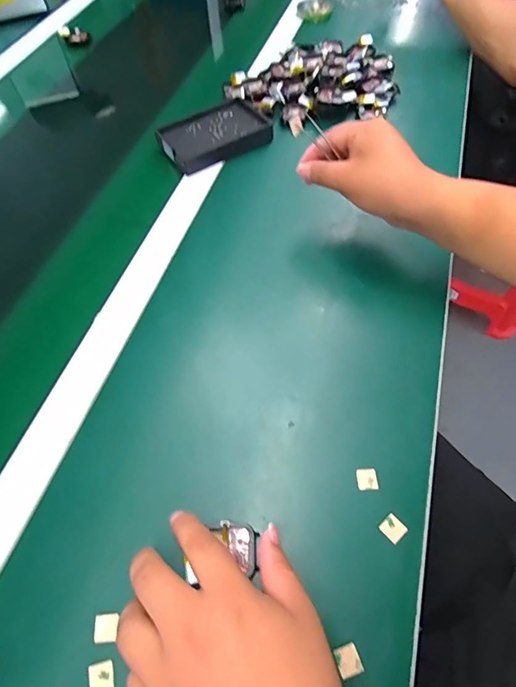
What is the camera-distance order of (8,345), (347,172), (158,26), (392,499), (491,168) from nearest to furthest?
(392,499) → (347,172) → (8,345) → (491,168) → (158,26)

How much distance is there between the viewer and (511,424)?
46.89 inches

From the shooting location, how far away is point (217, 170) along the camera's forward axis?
556mm

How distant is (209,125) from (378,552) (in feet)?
1.82

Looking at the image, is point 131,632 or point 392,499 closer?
point 131,632

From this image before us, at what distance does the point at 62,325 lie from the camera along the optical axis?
0.53 meters

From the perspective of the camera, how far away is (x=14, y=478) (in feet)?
1.16

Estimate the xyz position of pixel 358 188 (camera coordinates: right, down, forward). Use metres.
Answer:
(0.098, -0.150, 0.406)

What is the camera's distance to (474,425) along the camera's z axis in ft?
4.04

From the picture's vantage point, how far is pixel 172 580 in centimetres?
25.0

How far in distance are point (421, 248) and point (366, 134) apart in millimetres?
144

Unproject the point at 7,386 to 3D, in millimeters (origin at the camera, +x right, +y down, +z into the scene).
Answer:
(-280, 49, 468)

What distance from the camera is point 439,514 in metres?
0.44

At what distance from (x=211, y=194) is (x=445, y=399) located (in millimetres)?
1015

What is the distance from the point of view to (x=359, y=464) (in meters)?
0.35

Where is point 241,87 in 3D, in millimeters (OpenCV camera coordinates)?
(-25, -377, 618)

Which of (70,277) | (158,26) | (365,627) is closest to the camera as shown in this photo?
(365,627)

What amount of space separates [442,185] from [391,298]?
0.392 feet

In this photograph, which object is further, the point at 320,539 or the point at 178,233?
the point at 178,233

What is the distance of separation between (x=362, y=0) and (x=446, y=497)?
88.4 centimetres

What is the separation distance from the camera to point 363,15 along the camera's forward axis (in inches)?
30.85

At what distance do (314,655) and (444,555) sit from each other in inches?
9.85
